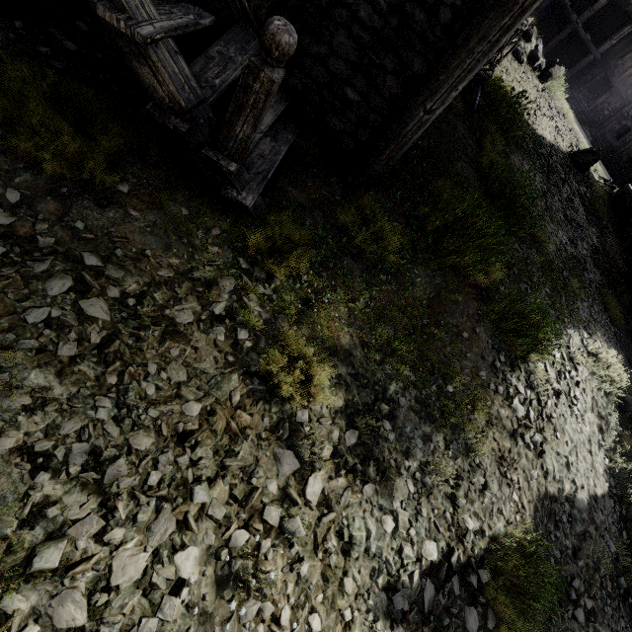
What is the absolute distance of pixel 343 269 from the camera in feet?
14.8

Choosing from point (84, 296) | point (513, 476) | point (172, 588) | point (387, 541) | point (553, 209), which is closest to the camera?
point (172, 588)

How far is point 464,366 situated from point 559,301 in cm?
454

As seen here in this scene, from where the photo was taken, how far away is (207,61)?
3572mm

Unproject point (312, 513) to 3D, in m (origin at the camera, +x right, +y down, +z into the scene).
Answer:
(-0.03, 1.92, 3.07)

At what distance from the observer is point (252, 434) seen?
3.05 meters

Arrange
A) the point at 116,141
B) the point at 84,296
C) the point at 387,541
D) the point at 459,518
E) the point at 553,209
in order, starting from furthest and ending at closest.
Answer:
the point at 553,209
the point at 459,518
the point at 387,541
the point at 116,141
the point at 84,296

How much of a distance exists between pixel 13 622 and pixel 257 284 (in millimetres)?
3063

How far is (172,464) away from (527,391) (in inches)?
217

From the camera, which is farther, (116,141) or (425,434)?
(425,434)

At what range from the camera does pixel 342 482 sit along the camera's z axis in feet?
11.0

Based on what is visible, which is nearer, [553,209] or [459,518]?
[459,518]

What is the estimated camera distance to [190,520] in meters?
2.48

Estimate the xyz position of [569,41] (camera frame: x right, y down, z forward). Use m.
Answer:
(18.09, -19.57, 22.56)

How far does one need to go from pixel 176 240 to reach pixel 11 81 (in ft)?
6.43

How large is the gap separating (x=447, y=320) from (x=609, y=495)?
15.9 ft

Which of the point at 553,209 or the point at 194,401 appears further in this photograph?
the point at 553,209

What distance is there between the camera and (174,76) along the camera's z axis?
2.95 meters

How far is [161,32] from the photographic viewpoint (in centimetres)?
275

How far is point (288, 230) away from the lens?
13.3 ft

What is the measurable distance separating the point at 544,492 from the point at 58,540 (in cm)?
615

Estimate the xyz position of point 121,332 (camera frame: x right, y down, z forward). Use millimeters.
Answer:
(-1702, 143, 2771)

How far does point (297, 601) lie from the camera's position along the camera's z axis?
8.92 feet
